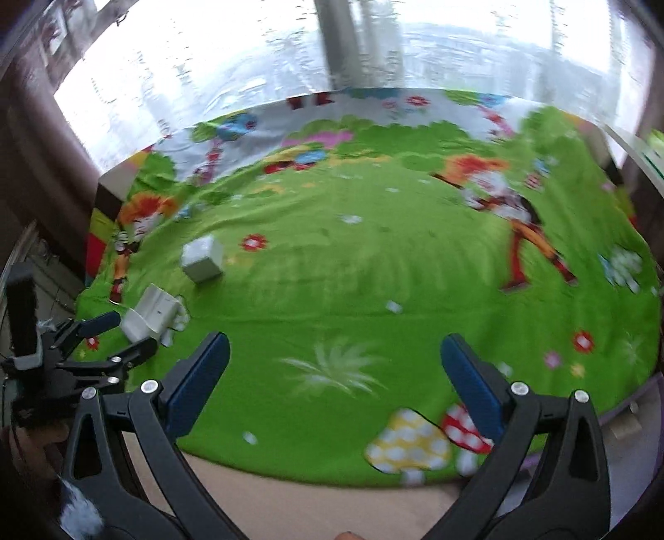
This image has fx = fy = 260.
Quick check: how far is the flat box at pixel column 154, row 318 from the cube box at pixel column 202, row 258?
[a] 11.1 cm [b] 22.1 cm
a

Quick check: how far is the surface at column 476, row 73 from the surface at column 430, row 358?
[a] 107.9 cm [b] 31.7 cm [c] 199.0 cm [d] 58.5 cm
d

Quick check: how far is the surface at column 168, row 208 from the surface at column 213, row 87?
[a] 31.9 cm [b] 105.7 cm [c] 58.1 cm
a

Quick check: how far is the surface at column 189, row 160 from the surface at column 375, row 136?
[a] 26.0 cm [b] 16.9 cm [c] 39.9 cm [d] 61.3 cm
c

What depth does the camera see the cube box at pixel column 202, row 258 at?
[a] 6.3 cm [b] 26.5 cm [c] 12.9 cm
b

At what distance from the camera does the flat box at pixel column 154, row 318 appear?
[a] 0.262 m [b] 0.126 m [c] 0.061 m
a

